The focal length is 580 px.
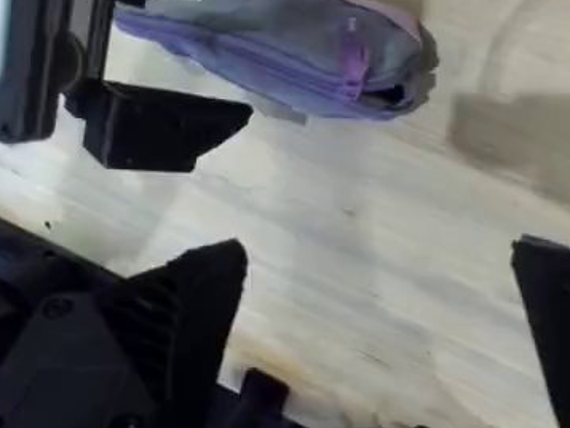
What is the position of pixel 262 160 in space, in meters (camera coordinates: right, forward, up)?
(-0.017, 0.498, 0.045)

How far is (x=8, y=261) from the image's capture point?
2.177 ft

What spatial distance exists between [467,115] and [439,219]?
0.276 ft

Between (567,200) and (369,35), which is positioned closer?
(369,35)

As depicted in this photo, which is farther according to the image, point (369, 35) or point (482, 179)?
point (482, 179)

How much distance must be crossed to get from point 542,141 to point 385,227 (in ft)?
0.460

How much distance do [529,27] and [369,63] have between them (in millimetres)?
120

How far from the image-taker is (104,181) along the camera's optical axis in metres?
0.587

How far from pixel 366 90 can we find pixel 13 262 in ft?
1.505

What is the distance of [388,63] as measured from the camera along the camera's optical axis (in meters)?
0.352

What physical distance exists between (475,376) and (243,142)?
0.909ft

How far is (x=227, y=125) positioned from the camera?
0.381m

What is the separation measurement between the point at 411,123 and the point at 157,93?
183mm

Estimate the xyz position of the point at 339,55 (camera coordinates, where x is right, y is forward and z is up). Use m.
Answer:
(0.033, 0.347, 0.095)

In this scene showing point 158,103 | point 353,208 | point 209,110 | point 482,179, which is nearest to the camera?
point 158,103

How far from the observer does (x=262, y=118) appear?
1.592 ft

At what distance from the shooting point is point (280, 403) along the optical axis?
0.572m

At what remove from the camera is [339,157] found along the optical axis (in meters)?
0.465

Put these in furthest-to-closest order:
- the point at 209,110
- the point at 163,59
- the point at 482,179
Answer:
the point at 163,59 → the point at 482,179 → the point at 209,110

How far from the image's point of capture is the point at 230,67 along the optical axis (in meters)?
0.390

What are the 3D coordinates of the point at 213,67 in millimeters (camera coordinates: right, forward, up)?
(-46, 402, 97)

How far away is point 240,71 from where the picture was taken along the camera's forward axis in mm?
388

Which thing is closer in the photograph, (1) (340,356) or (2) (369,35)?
(2) (369,35)
